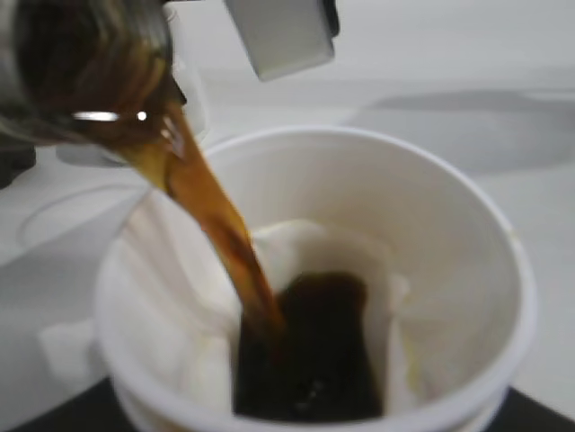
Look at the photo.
Input: Is the point at [86, 150] farther from the camera than the point at [553, 272]?
Output: yes
Input: Depth-wise, the point at [518, 169] or the point at [370, 69]: which comes first?
Output: the point at [518, 169]
Input: What's the range from the camera to the point at [307, 222]?
Output: 0.116 meters
Input: What's the distance from my viewpoint to the point at [256, 195]?
Output: 0.109 meters
Input: Checking: how far is the point at [348, 79] from my camera right now?
Output: 0.401 meters
Input: I need the actual distance from the point at [86, 150] to the point at [553, 272], not the on-screen one.
Output: 0.320 meters
